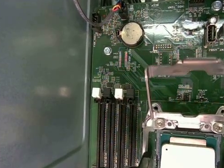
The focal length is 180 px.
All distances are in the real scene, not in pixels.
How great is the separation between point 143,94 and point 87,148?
7.5cm

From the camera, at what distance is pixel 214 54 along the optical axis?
0.472 ft

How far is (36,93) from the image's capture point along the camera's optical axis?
0.114 meters

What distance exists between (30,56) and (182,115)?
0.393ft

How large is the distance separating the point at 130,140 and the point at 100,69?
0.238ft

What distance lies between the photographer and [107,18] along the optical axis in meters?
0.161

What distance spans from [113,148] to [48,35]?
109mm

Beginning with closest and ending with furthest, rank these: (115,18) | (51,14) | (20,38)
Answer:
(20,38) < (51,14) < (115,18)

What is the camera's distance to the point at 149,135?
0.156 metres

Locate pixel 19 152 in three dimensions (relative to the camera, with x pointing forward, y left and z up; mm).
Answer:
(101, 51, -38)

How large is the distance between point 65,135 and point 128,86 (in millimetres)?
69

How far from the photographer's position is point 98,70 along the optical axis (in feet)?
0.580

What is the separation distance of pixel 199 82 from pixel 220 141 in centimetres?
5.0

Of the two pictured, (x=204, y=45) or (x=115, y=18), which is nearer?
(x=204, y=45)

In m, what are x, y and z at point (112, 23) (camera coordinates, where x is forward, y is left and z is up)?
(0.174, -0.001, 0.057)

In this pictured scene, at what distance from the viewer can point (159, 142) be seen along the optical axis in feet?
0.490

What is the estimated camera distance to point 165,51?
0.157m

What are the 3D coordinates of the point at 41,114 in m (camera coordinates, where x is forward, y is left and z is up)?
(0.118, 0.045, -0.020)

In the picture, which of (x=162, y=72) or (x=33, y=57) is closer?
(x=33, y=57)

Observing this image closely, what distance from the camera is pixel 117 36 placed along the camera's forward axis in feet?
0.549

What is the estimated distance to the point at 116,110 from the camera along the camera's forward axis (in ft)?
0.541

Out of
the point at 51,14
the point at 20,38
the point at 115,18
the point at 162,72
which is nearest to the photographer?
the point at 20,38
